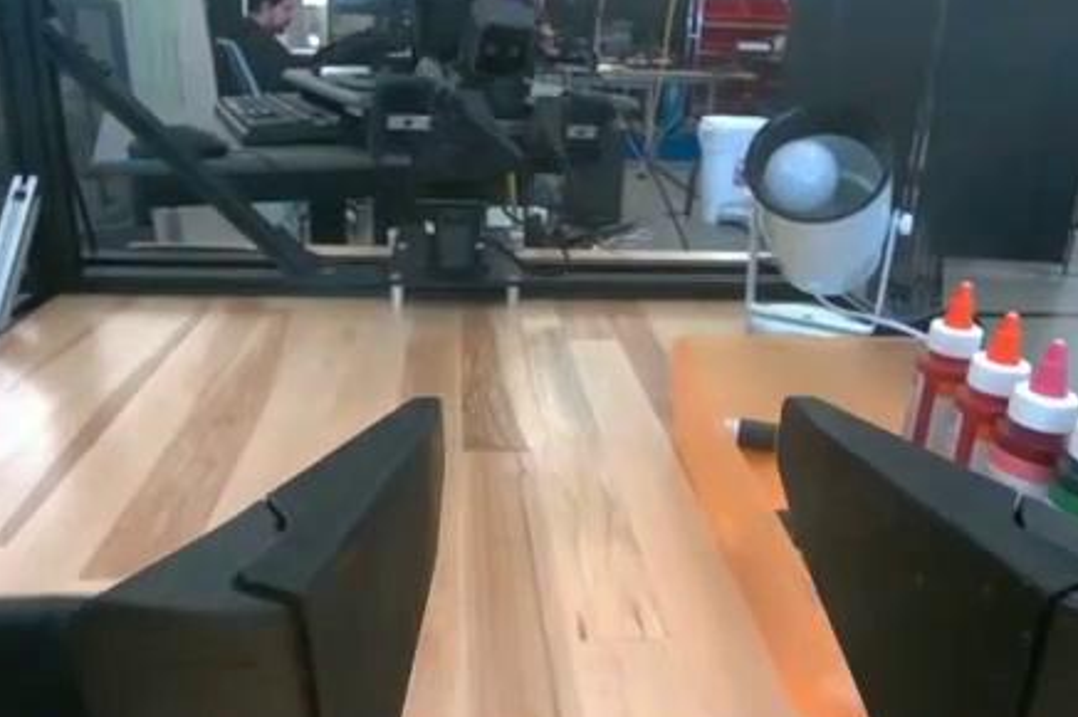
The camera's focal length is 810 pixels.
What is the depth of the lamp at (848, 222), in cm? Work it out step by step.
Real size ≈ 12.5 cm
Edge pixels: (752, 222), (911, 222)
Size in pixels = 911 - 752 = 159 px
Depth = focal length × real size / size in pixels = 810 × 12.5 / 159 = 63.7 cm
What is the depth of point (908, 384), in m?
0.519
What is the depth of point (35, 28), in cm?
66.3
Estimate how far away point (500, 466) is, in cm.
47.8
